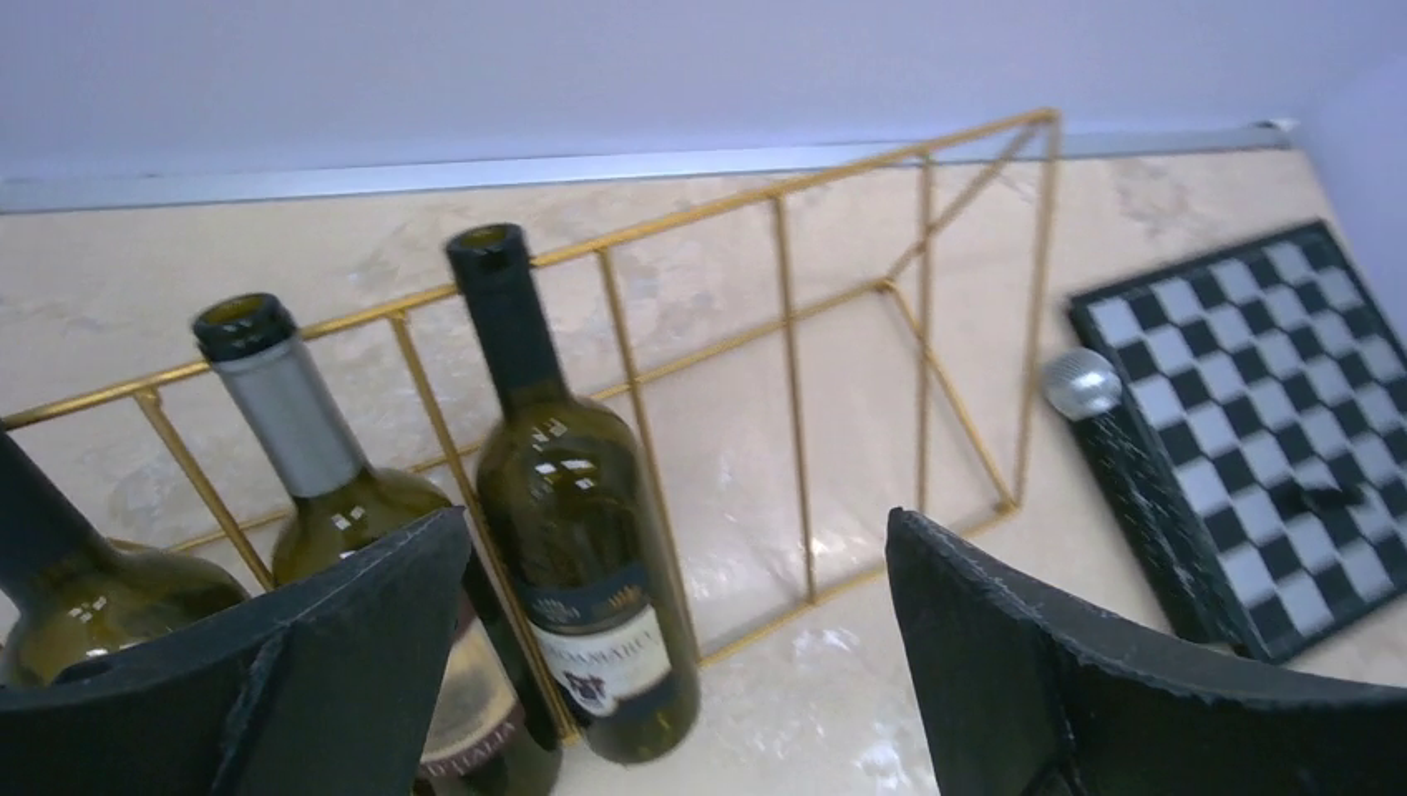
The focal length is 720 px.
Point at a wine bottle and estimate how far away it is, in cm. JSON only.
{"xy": [564, 480], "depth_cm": 28.8}
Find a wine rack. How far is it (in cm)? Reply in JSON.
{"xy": [934, 377], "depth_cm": 55.0}
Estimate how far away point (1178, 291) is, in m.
0.602
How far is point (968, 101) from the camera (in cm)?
59.9
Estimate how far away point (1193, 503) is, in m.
0.542
